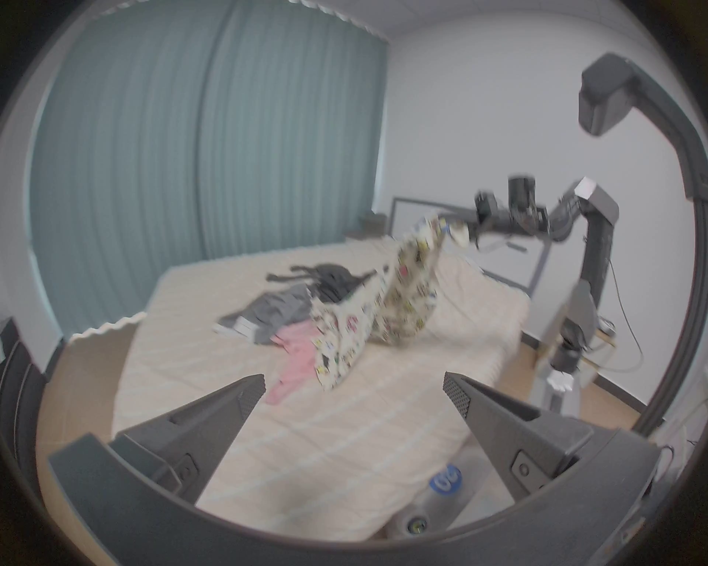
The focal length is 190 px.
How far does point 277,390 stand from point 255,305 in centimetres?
33.1

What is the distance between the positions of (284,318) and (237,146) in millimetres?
1389

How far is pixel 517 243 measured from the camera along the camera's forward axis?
1.043 m

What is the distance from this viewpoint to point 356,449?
29.5cm

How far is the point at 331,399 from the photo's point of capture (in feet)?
1.293

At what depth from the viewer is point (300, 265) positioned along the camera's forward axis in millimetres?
1117

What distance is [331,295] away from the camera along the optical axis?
746mm

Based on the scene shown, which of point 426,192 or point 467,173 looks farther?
point 426,192

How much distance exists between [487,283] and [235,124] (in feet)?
6.675

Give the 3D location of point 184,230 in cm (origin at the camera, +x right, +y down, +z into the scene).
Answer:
(-121.3, -37.8, 107.0)

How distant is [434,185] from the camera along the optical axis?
147.6cm

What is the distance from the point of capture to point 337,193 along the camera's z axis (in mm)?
1777

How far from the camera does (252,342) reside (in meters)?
0.522

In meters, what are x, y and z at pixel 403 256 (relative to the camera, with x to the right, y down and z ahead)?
(0.101, -0.054, 0.374)

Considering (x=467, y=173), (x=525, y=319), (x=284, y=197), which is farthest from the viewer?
(x=284, y=197)

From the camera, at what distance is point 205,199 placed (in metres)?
1.078

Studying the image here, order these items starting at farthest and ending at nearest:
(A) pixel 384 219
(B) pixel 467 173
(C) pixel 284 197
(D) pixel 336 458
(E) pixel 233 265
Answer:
1. (A) pixel 384 219
2. (C) pixel 284 197
3. (B) pixel 467 173
4. (E) pixel 233 265
5. (D) pixel 336 458

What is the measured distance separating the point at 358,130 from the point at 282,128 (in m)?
0.790

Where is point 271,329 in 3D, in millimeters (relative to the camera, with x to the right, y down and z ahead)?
(-232, 132, 508)

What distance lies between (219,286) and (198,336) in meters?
0.367

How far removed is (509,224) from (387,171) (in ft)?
6.293

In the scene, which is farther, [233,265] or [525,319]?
[233,265]

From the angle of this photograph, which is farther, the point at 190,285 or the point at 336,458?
the point at 190,285
